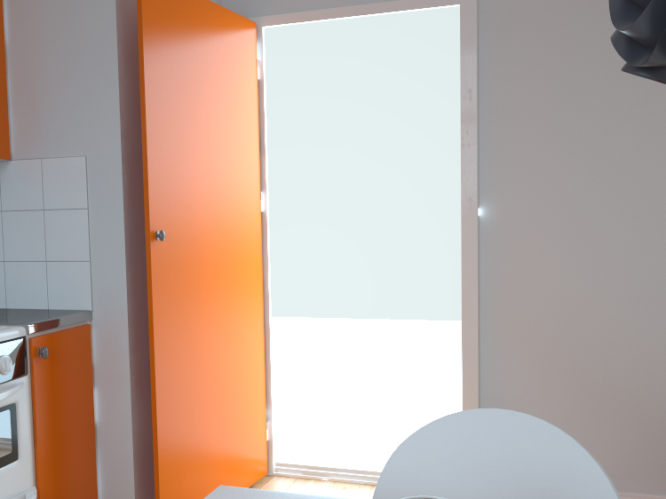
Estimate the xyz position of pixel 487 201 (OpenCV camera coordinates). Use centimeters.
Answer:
(62, -20, 328)

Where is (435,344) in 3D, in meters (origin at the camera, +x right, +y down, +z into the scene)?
(1.76, 1.63, 13.67)

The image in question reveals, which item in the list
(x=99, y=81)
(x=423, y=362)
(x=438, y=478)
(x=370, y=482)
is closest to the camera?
(x=438, y=478)

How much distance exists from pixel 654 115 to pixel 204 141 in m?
1.71

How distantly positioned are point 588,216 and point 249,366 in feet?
4.95

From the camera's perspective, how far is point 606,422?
3.19 m

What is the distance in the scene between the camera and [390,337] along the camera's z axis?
47.3ft

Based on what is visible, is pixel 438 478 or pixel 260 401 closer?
pixel 438 478

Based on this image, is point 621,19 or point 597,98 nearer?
point 621,19

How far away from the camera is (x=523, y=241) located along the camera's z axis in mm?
3247

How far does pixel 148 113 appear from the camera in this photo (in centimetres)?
267

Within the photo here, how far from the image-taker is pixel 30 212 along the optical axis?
2808mm

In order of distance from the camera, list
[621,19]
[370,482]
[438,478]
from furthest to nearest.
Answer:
[370,482], [438,478], [621,19]

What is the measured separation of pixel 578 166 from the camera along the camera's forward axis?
3178 millimetres

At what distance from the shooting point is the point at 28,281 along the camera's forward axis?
2.82 m

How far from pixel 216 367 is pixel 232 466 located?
0.45 m

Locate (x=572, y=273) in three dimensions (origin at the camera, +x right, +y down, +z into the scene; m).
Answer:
(0.94, 0.10, 3.20)

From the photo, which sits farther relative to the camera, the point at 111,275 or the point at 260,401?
the point at 260,401

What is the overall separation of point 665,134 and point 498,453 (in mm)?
2211

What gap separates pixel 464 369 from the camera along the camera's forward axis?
3303 millimetres

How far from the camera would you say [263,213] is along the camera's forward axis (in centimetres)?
351

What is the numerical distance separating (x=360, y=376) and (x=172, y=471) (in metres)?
8.37

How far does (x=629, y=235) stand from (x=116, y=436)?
6.83ft
